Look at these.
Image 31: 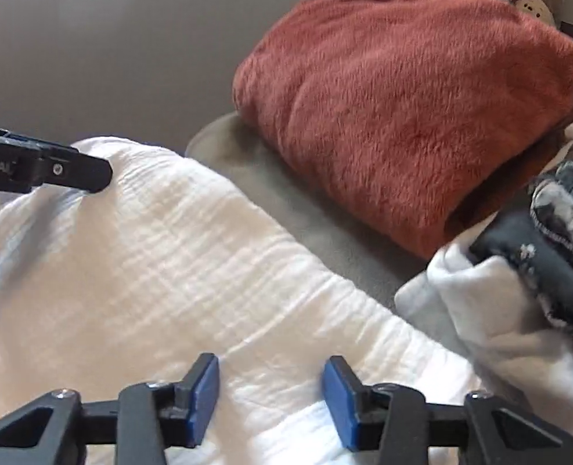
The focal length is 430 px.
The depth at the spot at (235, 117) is 14.5 in.
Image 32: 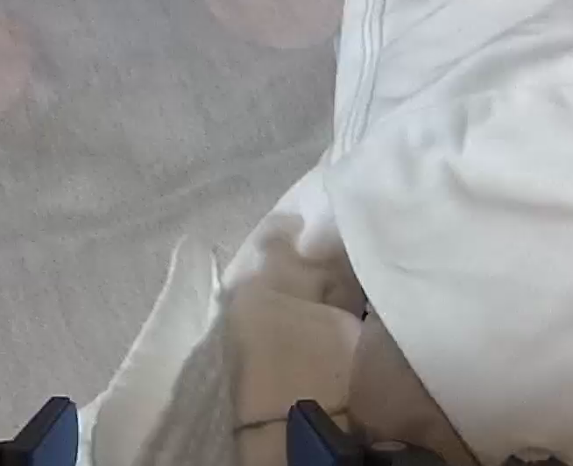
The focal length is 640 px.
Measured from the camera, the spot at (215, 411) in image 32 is 6.0 in away.
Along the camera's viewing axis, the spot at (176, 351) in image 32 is 6.0 in out.
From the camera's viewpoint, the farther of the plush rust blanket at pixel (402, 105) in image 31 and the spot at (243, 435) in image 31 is the plush rust blanket at pixel (402, 105) in image 31.
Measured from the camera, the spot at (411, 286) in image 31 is 7.4 in away.
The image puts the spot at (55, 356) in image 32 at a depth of 7.6 in.
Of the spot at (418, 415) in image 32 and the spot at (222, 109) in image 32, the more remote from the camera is the spot at (222, 109) in image 32.
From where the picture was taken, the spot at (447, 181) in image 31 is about 7.4 in away.
